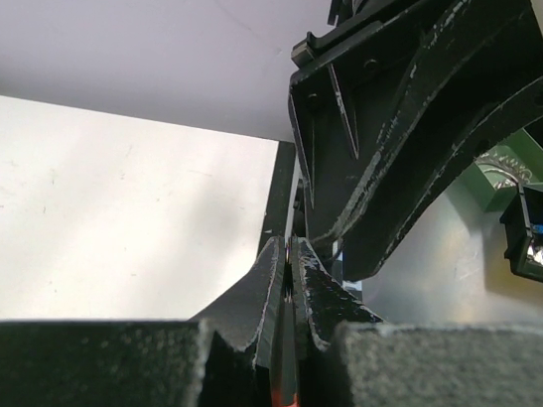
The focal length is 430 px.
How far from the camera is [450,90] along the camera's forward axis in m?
0.165

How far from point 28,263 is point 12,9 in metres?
0.524

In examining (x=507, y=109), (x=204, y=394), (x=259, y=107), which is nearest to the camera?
(x=204, y=394)

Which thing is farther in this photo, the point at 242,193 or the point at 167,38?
the point at 167,38

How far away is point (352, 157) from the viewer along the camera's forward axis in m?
0.160

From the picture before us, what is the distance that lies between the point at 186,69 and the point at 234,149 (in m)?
0.191

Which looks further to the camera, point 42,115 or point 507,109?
point 42,115

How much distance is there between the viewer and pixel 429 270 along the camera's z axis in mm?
696

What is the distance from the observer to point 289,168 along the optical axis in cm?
83.8

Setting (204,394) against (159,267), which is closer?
(204,394)

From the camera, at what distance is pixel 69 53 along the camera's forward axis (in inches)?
34.74

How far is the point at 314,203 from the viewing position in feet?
0.531

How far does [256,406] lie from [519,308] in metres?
0.734

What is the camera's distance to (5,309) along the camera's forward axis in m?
0.576

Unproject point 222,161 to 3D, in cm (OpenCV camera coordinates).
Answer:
(-9.2, -8.2, 83.5)

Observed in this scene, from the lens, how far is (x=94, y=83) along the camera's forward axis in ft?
3.032

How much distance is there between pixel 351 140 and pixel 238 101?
77.8 cm

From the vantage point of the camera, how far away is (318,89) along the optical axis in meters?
0.182

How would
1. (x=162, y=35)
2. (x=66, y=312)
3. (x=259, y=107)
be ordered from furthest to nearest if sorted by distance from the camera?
(x=259, y=107) > (x=162, y=35) > (x=66, y=312)

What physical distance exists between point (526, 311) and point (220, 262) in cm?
48.6

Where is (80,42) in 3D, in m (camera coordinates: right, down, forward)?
(-0.377, -0.321, 0.864)

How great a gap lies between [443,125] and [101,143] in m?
0.773

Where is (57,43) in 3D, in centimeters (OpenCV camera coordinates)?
(-42.8, -32.1, 87.3)
